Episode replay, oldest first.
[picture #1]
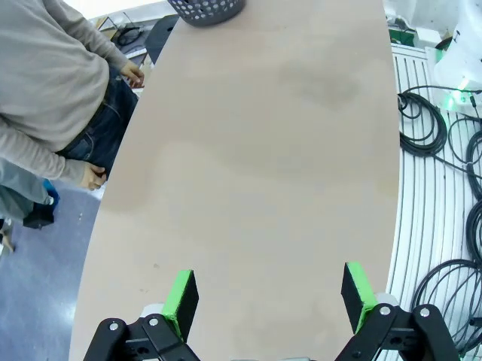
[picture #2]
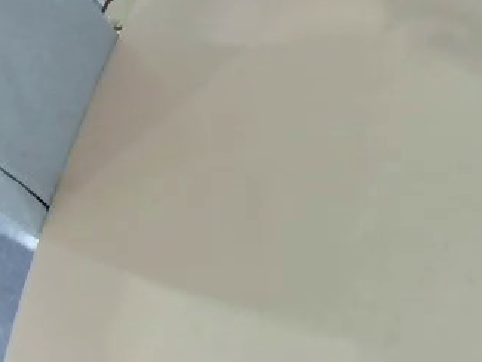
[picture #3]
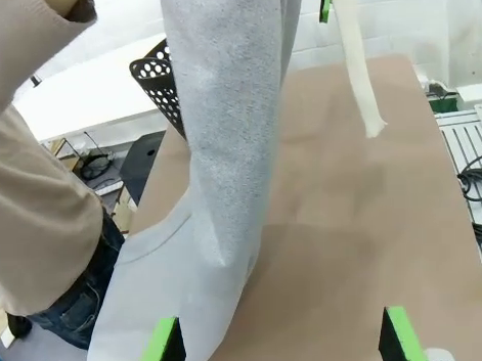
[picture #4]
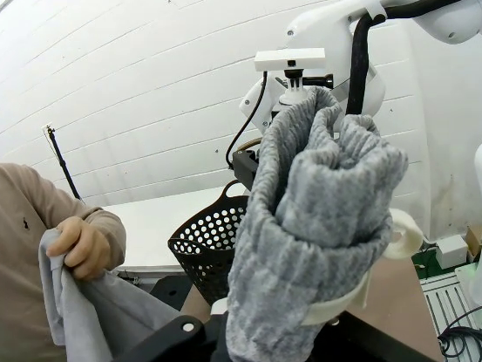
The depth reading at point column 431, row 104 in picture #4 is one hundred forty centimetres.
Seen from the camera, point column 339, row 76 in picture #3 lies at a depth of seventy-nine centimetres.
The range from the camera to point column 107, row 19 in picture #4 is one hundred sixty centimetres.
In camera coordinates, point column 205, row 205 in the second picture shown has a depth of fifty-three centimetres.
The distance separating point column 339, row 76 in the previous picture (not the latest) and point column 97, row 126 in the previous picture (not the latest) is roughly seventy-one centimetres.
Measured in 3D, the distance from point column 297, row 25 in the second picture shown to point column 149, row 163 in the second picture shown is twenty-two centimetres.
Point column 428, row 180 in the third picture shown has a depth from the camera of fifty-three centimetres.
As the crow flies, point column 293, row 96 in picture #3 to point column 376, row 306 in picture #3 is fifty centimetres.
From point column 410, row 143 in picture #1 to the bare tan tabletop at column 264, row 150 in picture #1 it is thirty-seven centimetres.
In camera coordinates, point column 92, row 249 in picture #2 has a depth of fifty-six centimetres.
